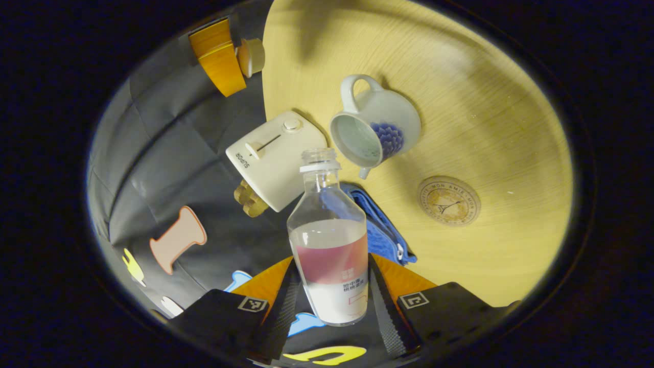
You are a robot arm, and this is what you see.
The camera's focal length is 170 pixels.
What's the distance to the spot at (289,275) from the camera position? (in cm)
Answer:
About 10 cm.
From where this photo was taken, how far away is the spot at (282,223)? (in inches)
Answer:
I'd estimate 17 in.
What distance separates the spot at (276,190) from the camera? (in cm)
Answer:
Around 27 cm.
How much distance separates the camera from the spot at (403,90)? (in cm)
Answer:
Somewhere near 14 cm.
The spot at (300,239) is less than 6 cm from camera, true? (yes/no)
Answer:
no
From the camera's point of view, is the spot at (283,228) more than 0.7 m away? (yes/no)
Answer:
no
